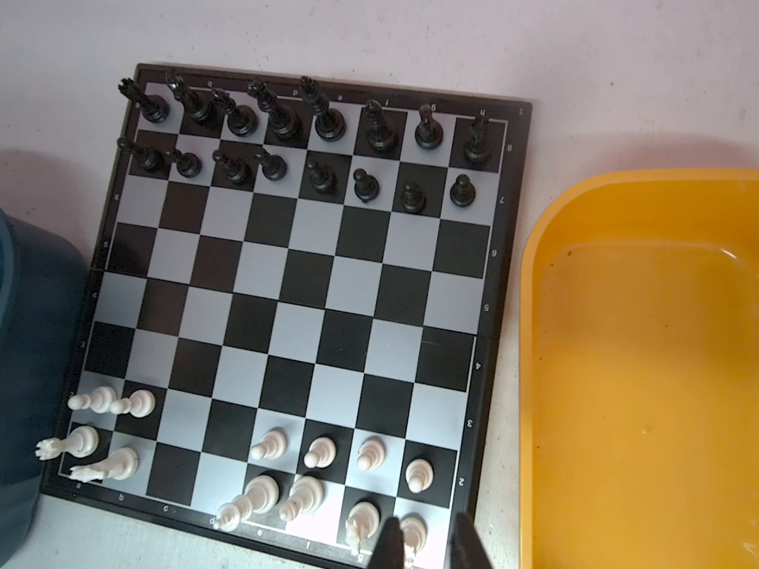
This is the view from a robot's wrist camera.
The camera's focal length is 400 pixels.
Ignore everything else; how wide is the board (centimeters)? roughly 27.8 centimetres
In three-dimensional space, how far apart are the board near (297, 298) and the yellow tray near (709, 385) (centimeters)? roughly 25.5 centimetres
